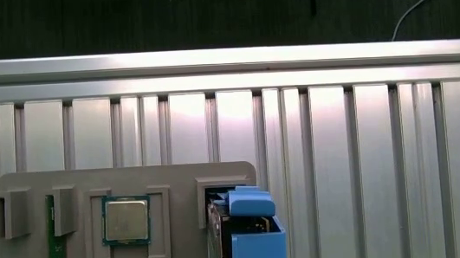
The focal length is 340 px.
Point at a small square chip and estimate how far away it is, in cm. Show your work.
Position in the image: (126, 219)
Endpoints: (125, 197), (126, 244)
Apparent size = √((126 − 125)² + (244 − 197)²) = 47 px
Actual size ≈ 3.7 cm
Distance = focal length × actual size ÷ apparent size = 340 × 3.7 ÷ 47 = 26.8 cm
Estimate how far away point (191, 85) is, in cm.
28.7
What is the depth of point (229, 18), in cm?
112.2
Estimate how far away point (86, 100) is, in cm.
28.2
